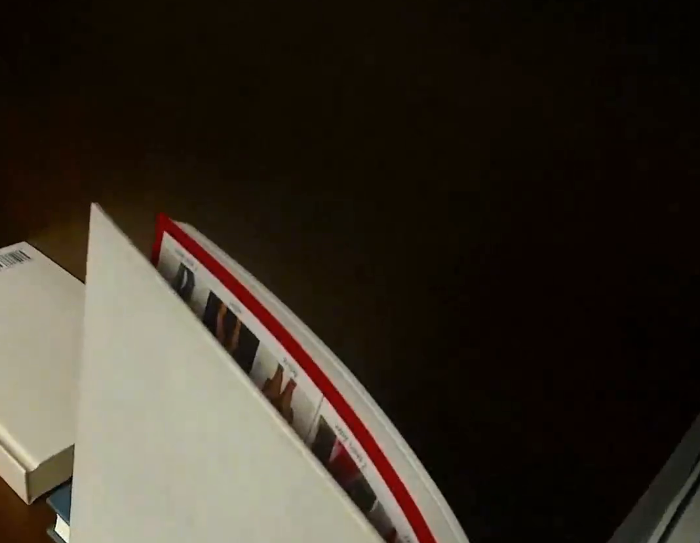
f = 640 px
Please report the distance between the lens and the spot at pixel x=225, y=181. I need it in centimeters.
39.3 cm

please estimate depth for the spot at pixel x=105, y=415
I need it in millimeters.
223 mm

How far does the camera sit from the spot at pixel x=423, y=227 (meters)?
0.331 m

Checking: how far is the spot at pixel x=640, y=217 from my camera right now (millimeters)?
276 mm

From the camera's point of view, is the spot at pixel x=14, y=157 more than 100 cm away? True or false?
False

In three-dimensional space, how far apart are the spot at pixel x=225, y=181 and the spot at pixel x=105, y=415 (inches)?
8.0 in

